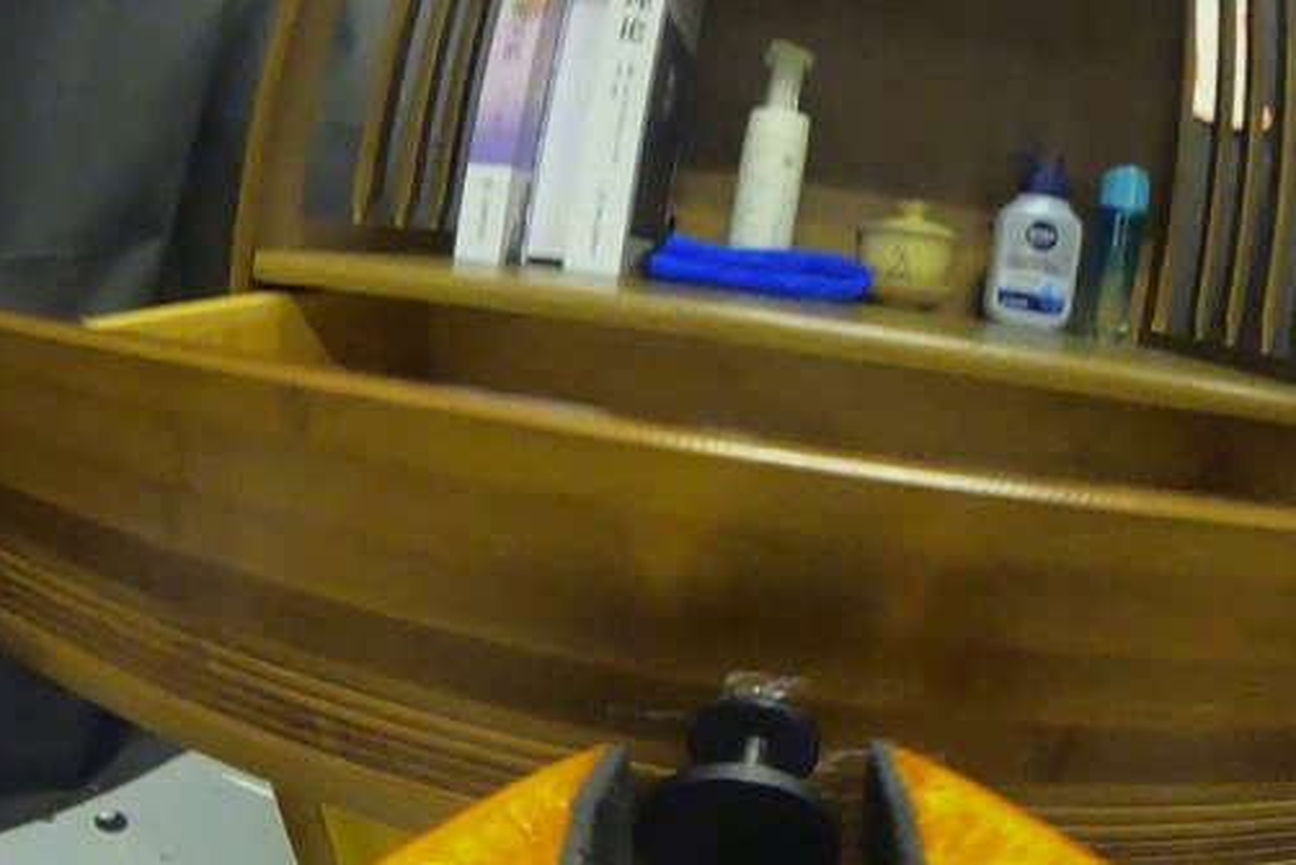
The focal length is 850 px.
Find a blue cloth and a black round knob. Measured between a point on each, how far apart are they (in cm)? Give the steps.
Blue cloth: at (760, 269), depth: about 49.4 cm
Black round knob: at (739, 806), depth: about 13.5 cm
Gap in the image plane: about 18.2 cm
Depth gap = 49.4 - 13.5 = 35.9 cm
Distance = sqrt(gap in the image plane^2 + depth gap^2) = sqrt(18.2^2 + 35.9^2) = 40.2 cm
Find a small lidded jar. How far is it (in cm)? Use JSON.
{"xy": [910, 254], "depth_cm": 55.7}
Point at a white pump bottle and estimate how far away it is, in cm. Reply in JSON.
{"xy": [770, 148], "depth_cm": 53.7}
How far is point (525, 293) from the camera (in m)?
0.326
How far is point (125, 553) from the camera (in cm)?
17.1
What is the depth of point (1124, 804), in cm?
16.5
